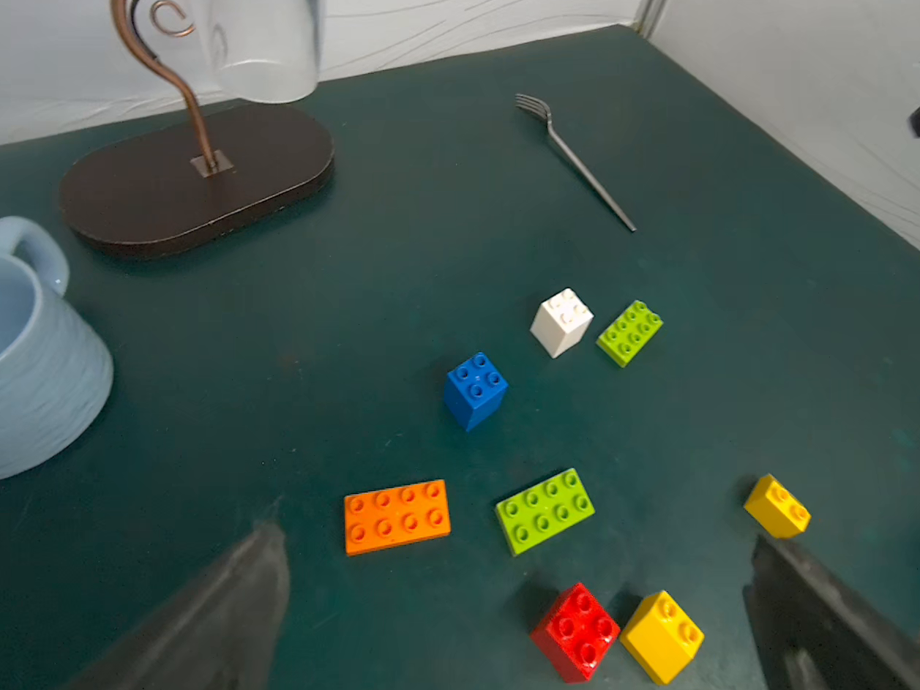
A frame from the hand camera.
Check the distance from my fingertips to the red brick at x=573, y=631. Answer in millimeters. Number only.

214

how far is the yellow brick at x=662, y=638 off the gripper centerline, left or right (millimeters)?

right 83

Up or down relative to the camera picture to get the arm pointing at the yellow brick at x=662, y=638?

down

